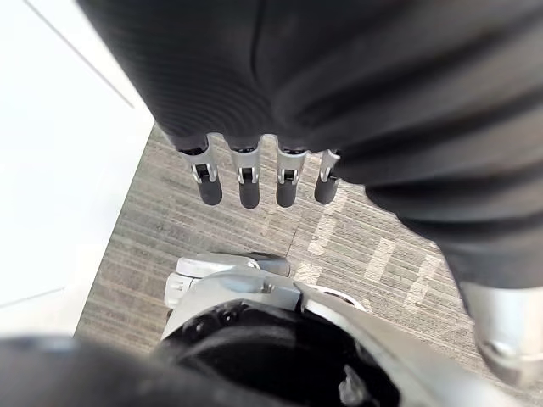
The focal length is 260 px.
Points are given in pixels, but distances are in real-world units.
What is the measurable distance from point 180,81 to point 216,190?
0.105 m

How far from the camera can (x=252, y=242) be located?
0.628 metres

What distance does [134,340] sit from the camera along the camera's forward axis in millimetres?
630

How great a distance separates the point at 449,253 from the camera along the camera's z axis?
0.068 metres

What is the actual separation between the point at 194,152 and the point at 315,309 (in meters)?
0.091

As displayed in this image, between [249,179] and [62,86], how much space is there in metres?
0.432

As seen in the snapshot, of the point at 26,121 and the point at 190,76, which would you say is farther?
the point at 26,121

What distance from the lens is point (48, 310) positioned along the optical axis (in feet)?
1.860

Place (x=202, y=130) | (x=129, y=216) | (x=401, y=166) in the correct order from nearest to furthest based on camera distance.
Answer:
(x=401, y=166)
(x=202, y=130)
(x=129, y=216)

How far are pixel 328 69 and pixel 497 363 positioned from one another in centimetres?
9.2

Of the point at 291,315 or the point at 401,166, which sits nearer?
the point at 401,166

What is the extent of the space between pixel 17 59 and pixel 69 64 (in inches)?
3.15

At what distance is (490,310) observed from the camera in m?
0.066

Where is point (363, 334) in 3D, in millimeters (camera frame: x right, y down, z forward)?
(27, 38, 80)

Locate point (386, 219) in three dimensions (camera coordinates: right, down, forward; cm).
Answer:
(27.2, 2.0, 64.6)

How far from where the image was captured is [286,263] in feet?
2.050

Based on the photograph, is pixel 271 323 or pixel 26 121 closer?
pixel 271 323

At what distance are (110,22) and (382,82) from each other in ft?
0.197

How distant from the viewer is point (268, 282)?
0.140 metres

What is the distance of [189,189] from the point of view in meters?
0.614

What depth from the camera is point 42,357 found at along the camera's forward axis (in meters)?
0.045

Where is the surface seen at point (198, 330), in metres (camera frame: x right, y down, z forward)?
(-0.034, 0.051, 0.111)

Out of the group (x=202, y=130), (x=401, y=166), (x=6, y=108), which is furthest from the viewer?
(x=6, y=108)
